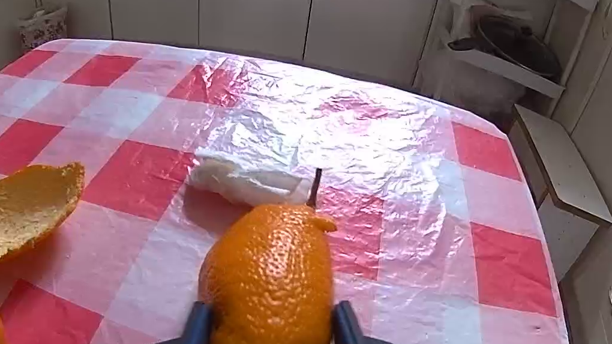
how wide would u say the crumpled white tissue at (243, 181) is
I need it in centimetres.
1.9 centimetres
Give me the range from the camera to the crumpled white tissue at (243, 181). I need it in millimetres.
177 millimetres
